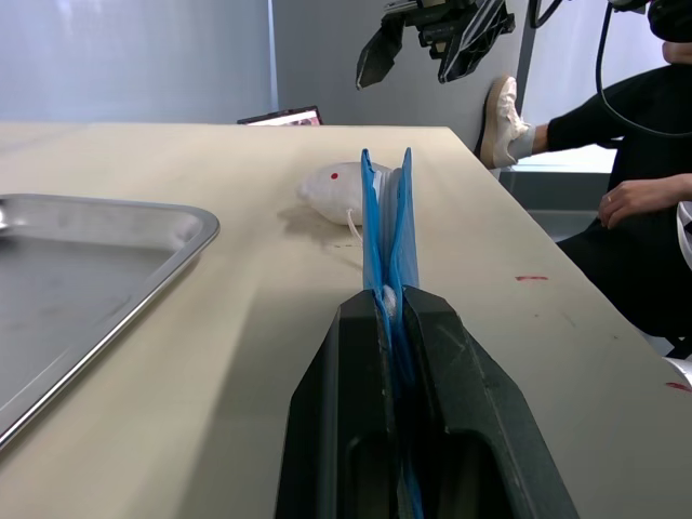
* **estimated 3D distance, the spot at pixel (228, 461) to the spot at pixel (156, 435):** 0.03 m
* **depth excess of the spot at pixel (509, 93) over the spot at pixel (163, 290):** 1.02 m
* **the spot at pixel (156, 435) distance from viewpoint:** 0.16 m
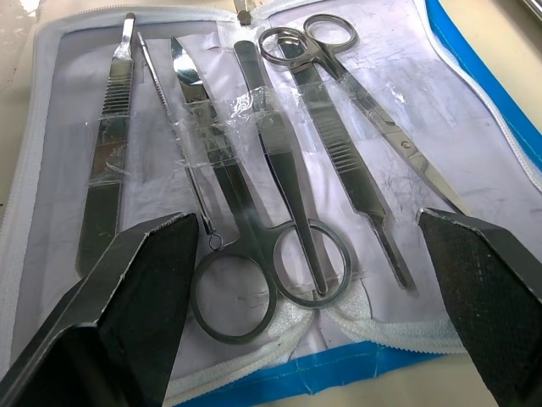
* **estimated 3D distance, the spot at pixel (187, 231) to the spot at pixel (398, 208):** 0.07 m
* **the spot at pixel (187, 231) distance from viewpoint:** 0.10 m
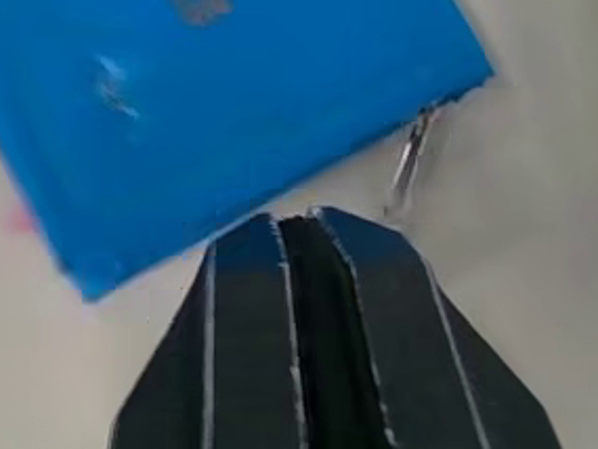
* **estimated 3D distance, the spot at pixel (315, 112) to the spot at pixel (416, 99):** 0.02 m
* **the spot at pixel (458, 391) distance from viewpoint:** 0.07 m
